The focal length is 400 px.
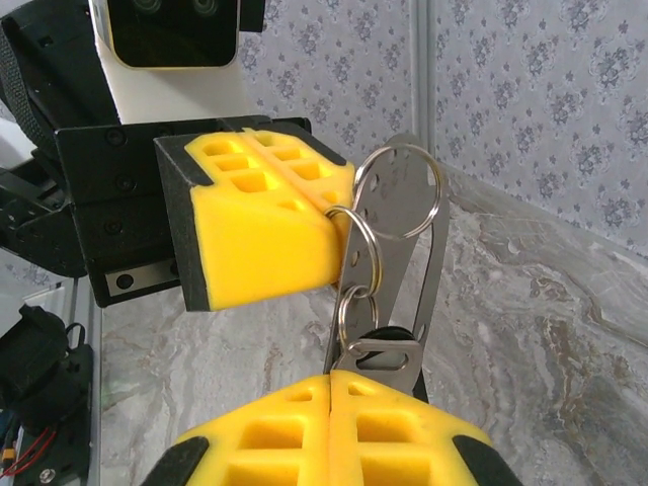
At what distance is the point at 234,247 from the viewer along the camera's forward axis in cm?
9.8

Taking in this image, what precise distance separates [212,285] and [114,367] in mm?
515

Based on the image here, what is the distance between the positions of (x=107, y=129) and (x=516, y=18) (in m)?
0.69

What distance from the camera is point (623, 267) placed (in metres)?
0.53

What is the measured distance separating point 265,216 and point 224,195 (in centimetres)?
1.2

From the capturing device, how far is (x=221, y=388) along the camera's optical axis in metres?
0.47

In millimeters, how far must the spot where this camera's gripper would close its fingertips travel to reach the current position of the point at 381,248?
38

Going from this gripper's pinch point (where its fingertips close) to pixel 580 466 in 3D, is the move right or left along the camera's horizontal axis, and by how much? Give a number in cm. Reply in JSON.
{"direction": "right", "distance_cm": 22.5}

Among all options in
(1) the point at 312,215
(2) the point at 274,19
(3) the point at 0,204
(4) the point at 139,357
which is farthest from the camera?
(2) the point at 274,19

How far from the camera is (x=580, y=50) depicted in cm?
54.7

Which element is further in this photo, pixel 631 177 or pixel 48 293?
pixel 48 293

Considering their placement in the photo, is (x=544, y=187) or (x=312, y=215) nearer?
(x=312, y=215)

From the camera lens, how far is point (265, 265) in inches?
3.86

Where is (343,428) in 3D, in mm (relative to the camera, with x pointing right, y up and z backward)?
(3, -31, -66)

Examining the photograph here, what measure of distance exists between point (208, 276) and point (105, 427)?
0.46 meters

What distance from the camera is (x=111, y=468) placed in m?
0.41

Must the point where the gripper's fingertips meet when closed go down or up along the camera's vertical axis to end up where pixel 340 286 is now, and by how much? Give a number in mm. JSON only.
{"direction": "up", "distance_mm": 25}

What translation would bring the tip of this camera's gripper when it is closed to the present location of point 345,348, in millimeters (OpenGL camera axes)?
(4, 9, -6)

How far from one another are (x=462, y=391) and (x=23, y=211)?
41.6 cm

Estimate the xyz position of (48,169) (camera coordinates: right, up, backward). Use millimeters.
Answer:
(-153, 41, -216)

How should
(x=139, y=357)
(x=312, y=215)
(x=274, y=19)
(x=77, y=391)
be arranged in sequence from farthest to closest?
(x=274, y=19), (x=139, y=357), (x=77, y=391), (x=312, y=215)

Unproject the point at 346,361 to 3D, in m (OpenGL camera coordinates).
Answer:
(0.005, -0.030, -0.100)

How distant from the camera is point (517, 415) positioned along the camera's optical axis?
1.281ft

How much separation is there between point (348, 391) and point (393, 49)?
2.746 feet

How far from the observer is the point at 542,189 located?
2.242 feet

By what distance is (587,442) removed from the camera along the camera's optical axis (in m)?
0.36

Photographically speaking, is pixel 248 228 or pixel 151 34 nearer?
pixel 248 228
